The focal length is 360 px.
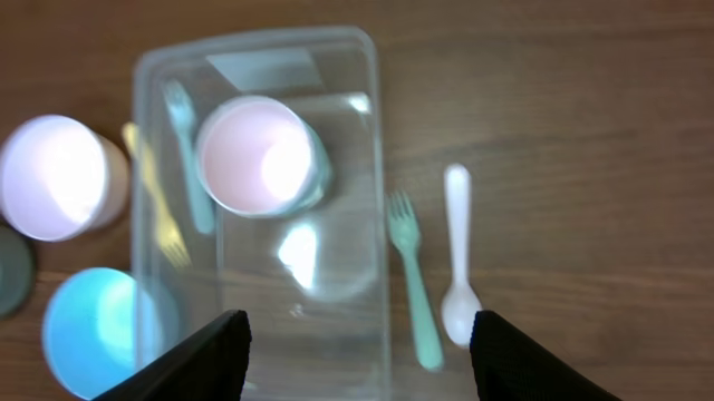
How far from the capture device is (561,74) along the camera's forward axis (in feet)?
1.046

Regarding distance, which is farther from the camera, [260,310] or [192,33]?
[192,33]

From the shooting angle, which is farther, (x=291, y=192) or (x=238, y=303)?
(x=238, y=303)

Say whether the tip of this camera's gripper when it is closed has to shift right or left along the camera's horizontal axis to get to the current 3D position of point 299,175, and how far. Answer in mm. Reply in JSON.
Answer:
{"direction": "left", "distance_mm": 34}

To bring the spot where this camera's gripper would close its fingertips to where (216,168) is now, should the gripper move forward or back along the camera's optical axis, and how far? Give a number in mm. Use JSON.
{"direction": "forward", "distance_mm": 142}

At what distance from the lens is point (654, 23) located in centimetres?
30.9

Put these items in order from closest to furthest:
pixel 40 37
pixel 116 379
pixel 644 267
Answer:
1. pixel 644 267
2. pixel 116 379
3. pixel 40 37

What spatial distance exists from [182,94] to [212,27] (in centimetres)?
7.8

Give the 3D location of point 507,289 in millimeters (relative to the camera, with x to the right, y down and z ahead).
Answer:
(134, 79, 316)

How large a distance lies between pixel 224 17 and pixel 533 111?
0.321 m

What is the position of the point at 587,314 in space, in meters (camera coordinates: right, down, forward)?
(0.198, 0.098, 0.304)

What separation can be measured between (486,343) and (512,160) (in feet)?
0.887

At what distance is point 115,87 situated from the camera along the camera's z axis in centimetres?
39.3

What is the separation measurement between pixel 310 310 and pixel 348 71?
0.719ft

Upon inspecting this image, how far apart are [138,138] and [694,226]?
0.450m

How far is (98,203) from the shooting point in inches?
13.03

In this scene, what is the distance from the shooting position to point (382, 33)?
13.70 inches

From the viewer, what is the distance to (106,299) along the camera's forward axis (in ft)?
1.211

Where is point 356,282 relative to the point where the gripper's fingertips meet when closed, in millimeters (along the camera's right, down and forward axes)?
(3, 43, 243)

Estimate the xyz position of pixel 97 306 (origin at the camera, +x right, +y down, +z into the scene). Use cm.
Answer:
(-26.3, 11.1, 36.8)

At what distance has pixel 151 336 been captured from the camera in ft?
0.893

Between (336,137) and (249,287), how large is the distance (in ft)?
0.557

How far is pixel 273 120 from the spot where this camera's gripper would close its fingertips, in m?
0.169

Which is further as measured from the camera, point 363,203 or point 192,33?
point 192,33

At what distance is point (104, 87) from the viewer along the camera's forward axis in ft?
1.298

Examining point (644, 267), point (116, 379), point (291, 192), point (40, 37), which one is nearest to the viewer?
point (291, 192)

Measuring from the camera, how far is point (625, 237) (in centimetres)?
30.3
